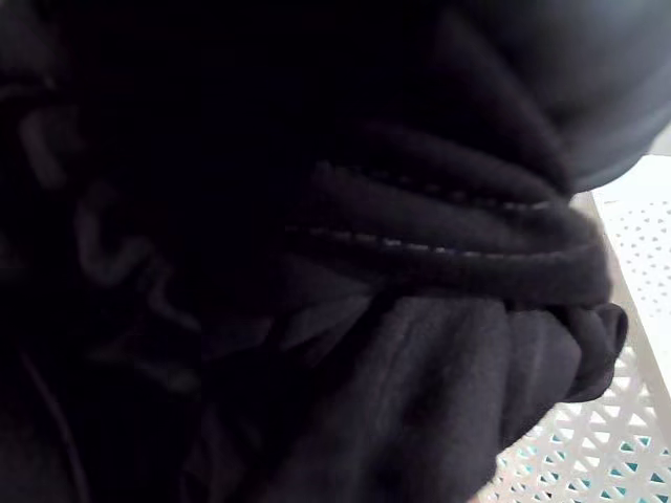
Looking through the camera, pixel [17, 53] is about 0.056m away.
Of the two, pixel [485, 41] and pixel [40, 122], the farther is pixel [40, 122].
The real-world distance between pixel [47, 80] and pixel [31, 112] is approximately 0.011m.
Seen from the camera, of pixel [63, 109] and pixel [461, 42] the further one is pixel [63, 109].
The vector from pixel [461, 42] to pixel [40, 122] has a length of 0.089m.
The distance from the camera to pixel [47, 80] is 0.062m.
